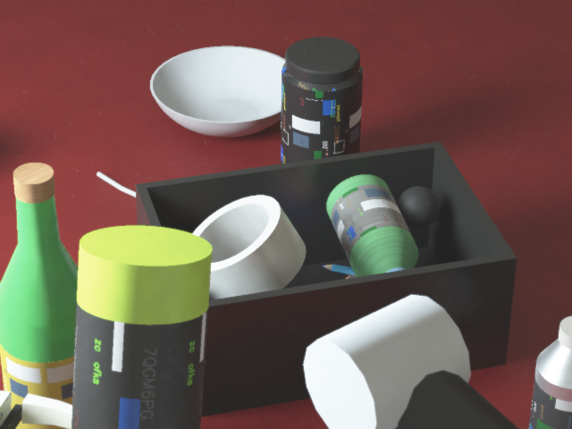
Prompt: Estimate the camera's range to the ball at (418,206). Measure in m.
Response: 1.63

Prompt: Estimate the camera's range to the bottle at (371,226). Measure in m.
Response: 1.59

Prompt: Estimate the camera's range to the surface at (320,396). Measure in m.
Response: 1.04

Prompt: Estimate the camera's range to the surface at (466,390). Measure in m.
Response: 1.01

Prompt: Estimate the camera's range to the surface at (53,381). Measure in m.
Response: 1.37

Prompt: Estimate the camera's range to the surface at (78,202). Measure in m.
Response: 1.81

